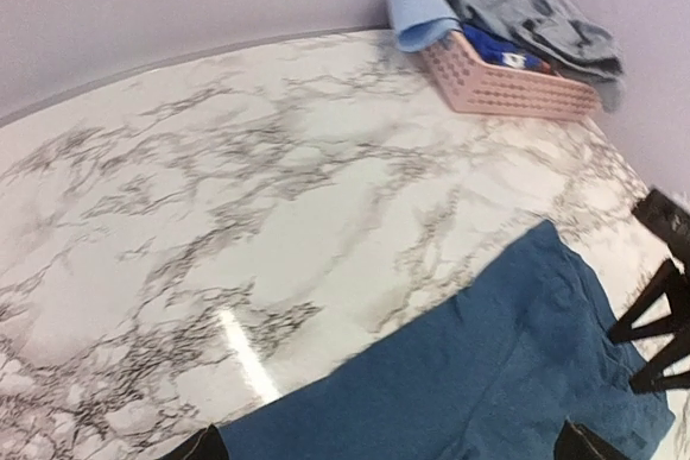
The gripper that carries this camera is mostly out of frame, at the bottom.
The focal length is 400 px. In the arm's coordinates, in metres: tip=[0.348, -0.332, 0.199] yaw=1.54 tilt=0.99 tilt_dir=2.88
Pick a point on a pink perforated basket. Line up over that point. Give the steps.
Pink perforated basket: at (473, 84)
Spot straight below the gripper: (305, 453)
Gap right in the image ≈ 0.151 m
Gap up in the image ≈ 0.374 m
Image right, in the arm's axes = (cos(yaw), sin(yaw)) = (cos(1.54), sin(1.54)) = (0.031, 1.000)
Image up, in the arm's axes = (-sin(yaw), cos(yaw)) = (-1.000, 0.031)
Move = gap right · image right + gap up · image up = 0.151 · (0.031, 1.000) + 0.374 · (-1.000, 0.031) = (-0.369, 0.163) m
Target = tip + move = (0.348, -0.332) + (-0.369, 0.163) = (-0.021, -0.169) m
Length of the move = √((-0.369)² + 0.163²) = 0.403 m
Already lined up (within 0.02 m)? 0.403 ≥ 0.02, so no
